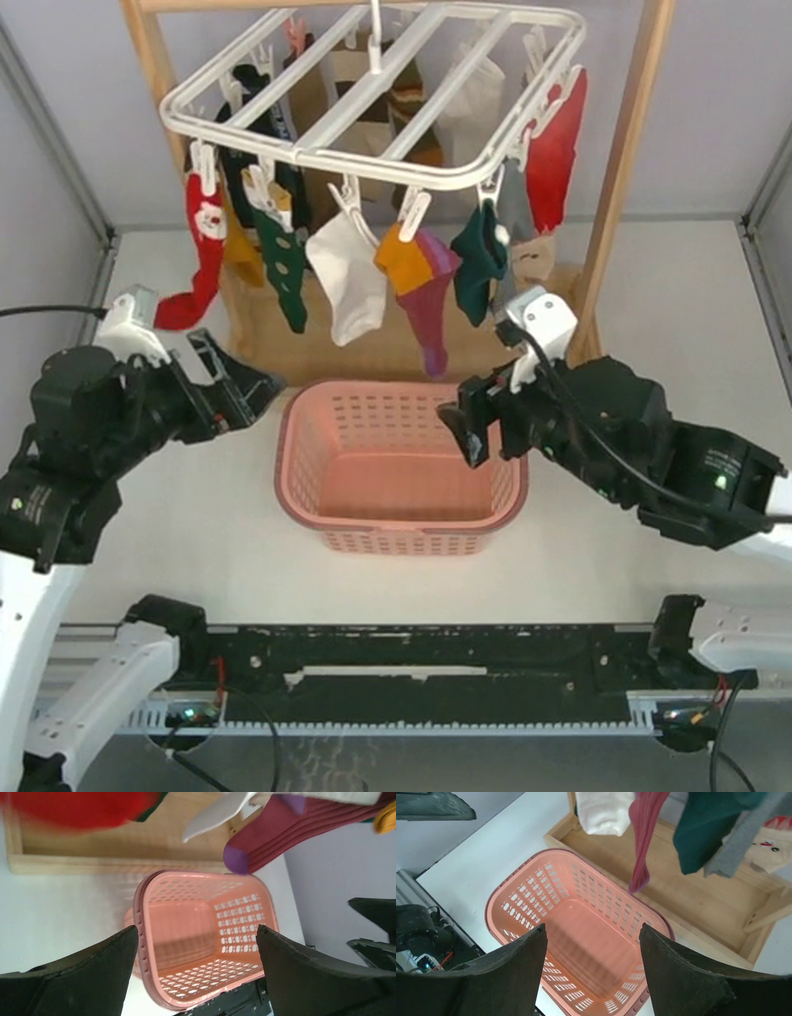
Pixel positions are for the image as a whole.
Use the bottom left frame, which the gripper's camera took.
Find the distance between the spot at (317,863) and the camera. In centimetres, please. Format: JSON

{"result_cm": 80.0}

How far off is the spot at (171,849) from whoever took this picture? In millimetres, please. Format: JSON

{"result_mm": 507}

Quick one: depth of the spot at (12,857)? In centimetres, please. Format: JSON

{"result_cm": 28.3}

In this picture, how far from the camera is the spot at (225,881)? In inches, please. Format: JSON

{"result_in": 15.5}

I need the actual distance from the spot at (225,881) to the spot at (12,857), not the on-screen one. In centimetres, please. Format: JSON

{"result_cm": 33.6}

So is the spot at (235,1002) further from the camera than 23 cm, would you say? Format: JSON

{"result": true}

